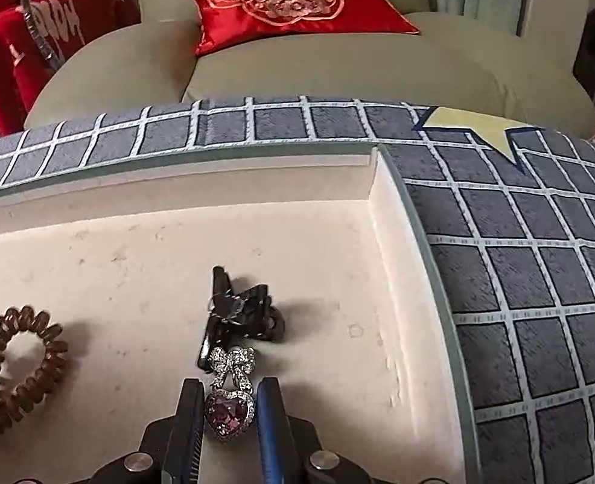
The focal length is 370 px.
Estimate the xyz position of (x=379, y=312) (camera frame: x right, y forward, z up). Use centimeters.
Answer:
(3.5, 15.0, -2.8)

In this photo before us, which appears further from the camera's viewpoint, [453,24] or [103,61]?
[453,24]

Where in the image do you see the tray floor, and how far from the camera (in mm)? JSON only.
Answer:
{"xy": [117, 273], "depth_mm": 157}

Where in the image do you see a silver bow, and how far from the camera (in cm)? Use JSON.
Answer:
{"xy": [232, 399], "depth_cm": 11.7}

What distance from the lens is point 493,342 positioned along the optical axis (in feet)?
0.47

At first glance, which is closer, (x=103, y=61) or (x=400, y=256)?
(x=400, y=256)

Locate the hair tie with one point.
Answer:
(20, 369)

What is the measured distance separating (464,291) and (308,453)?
0.12 metres

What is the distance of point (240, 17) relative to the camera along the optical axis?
0.58 meters

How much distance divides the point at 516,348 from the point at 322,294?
9.4 cm

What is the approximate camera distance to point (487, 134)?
0.819ft

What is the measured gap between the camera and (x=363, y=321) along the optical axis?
0.480ft

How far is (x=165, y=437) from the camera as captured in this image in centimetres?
7.7

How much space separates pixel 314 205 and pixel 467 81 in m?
0.47

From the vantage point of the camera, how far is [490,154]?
0.763ft

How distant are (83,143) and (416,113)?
0.25 m

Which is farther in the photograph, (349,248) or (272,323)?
(349,248)

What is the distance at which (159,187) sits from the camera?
0.17 meters

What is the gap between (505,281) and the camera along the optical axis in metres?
0.17

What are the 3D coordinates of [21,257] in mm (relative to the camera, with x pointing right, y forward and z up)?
(-150, 163, -3)
